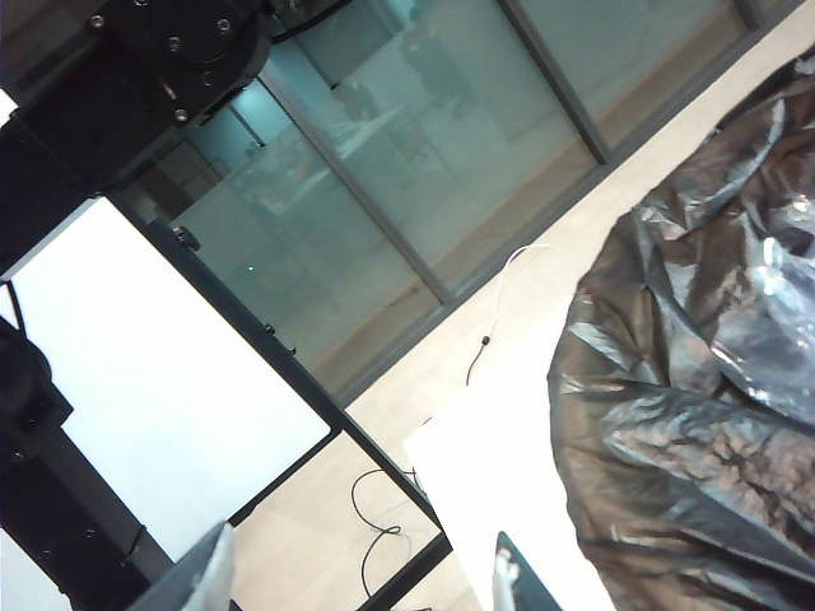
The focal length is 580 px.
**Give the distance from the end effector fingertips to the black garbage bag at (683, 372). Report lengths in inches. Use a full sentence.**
The distance from the fingertips to the black garbage bag is 4 inches.

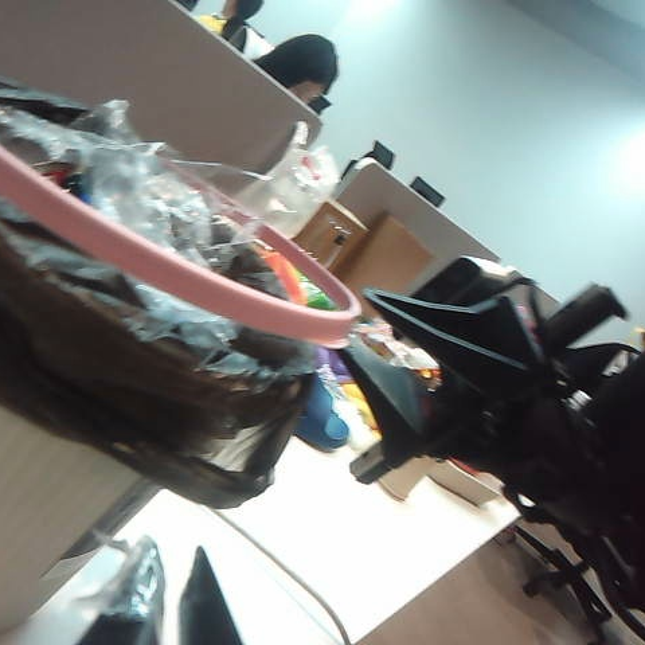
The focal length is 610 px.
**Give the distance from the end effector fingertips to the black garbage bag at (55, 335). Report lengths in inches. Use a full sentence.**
The distance from the fingertips to the black garbage bag at (55, 335) is 6 inches.

